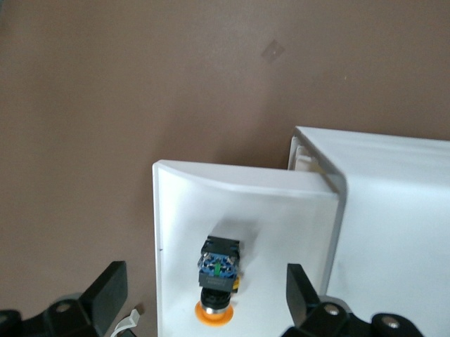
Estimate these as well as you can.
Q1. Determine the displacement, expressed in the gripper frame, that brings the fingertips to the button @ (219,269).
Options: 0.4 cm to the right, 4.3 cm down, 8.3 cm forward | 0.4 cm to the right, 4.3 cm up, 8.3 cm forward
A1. 0.4 cm to the right, 4.3 cm down, 8.3 cm forward

